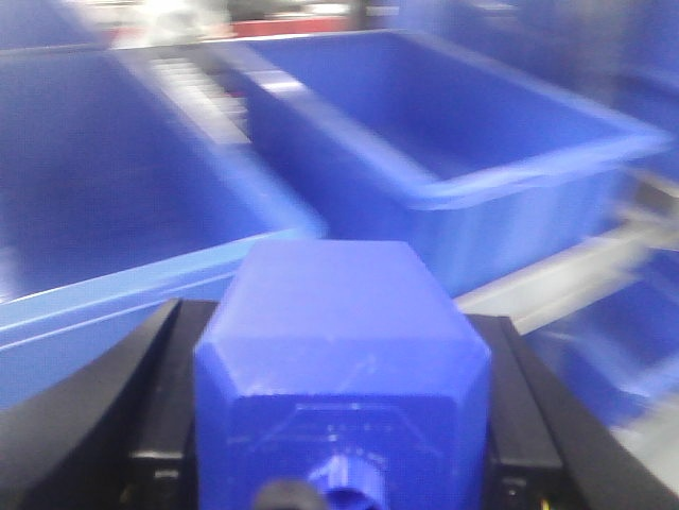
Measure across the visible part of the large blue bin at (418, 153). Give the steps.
True size ≈ 50.3 cm
Endpoints: (240, 79), (599, 230)
Size in pixels = √((599 − 240)² + (230 − 79)²) = 389 px
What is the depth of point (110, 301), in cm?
29.3
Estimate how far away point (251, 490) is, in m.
0.07
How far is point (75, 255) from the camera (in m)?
0.59
